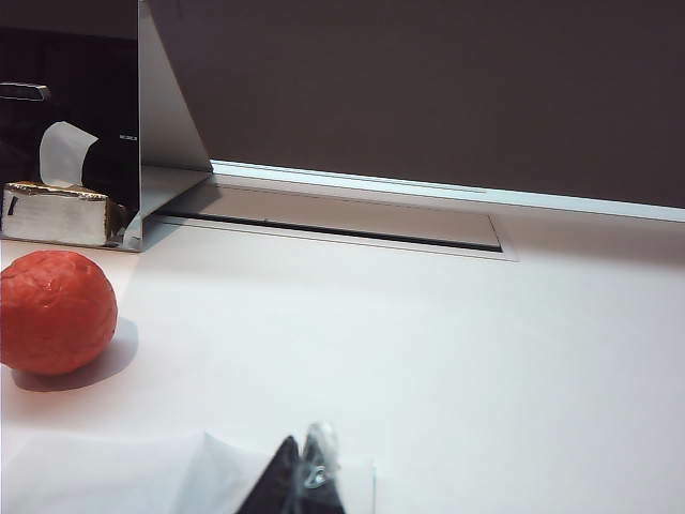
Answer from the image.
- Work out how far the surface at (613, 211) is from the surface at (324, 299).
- 0.426 metres
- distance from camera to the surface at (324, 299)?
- 0.402 metres
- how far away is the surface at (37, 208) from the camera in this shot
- 0.440 metres
